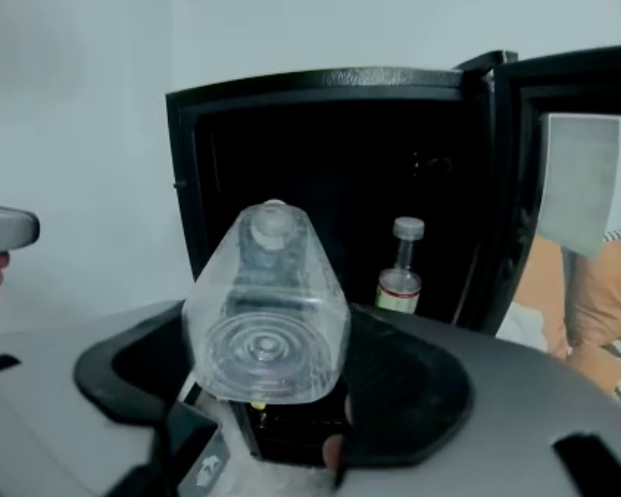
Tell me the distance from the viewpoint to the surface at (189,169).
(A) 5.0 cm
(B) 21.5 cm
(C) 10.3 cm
(B)
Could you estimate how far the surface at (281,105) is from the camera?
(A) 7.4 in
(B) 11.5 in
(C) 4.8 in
(A)
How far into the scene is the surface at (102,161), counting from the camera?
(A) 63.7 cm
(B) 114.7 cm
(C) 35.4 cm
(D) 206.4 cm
(C)
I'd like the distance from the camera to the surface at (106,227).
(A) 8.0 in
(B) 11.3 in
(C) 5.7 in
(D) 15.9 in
(D)
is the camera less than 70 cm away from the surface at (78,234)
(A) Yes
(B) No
(A)
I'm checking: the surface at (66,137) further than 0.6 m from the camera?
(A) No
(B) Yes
(A)
